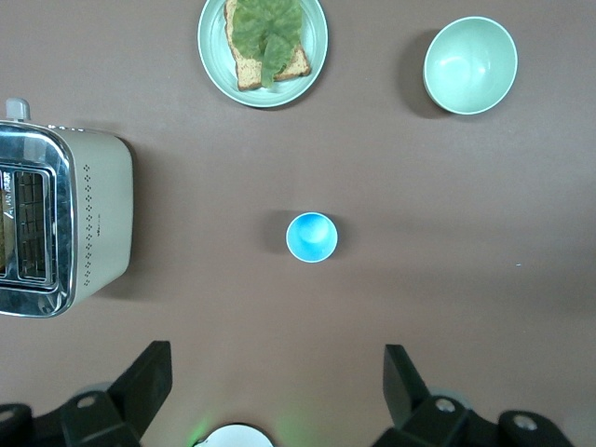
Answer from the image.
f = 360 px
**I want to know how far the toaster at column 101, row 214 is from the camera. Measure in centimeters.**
51 cm.

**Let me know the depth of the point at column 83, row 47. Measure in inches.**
Somewhere near 23 in.

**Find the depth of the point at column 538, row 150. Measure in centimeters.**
I'd say 60 cm.

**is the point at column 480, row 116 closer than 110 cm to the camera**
Yes.

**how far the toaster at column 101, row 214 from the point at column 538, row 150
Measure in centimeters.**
Straight line: 70 cm.

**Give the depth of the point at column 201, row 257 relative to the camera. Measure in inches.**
It's roughly 25 in from the lens.

